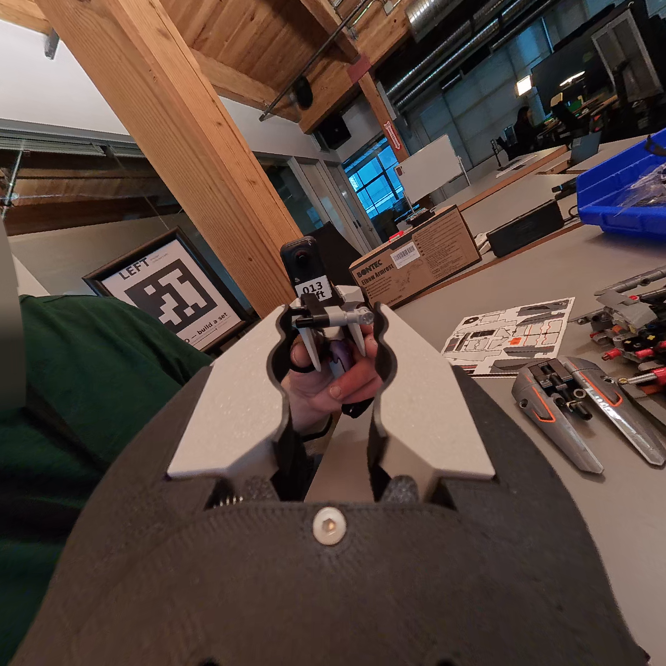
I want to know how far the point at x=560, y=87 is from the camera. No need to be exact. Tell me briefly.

The camera sees the point at x=560, y=87 at a depth of 442 cm.

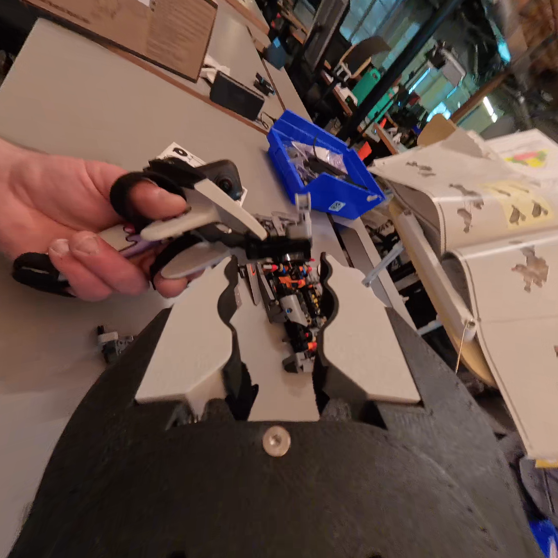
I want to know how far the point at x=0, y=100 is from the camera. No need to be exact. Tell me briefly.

The camera sees the point at x=0, y=100 at a depth of 28 cm.

